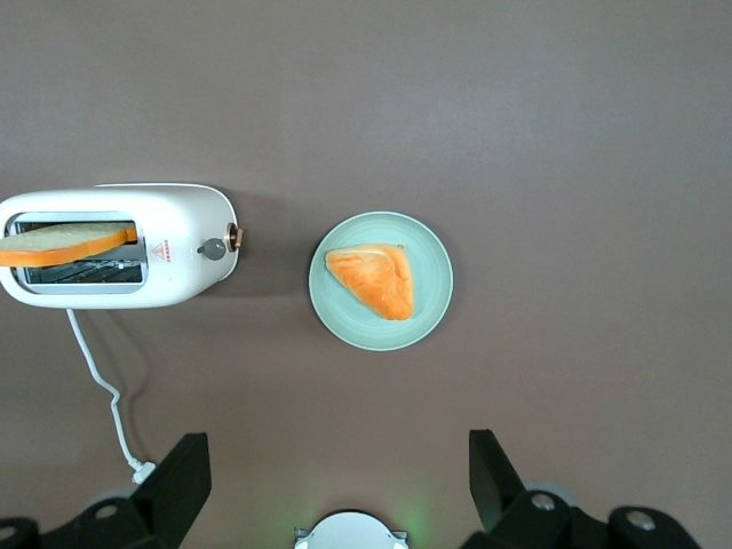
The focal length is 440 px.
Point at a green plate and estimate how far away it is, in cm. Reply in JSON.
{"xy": [347, 317], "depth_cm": 63.6}
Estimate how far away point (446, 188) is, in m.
0.600
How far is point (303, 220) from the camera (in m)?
0.614
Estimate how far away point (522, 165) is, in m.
0.592
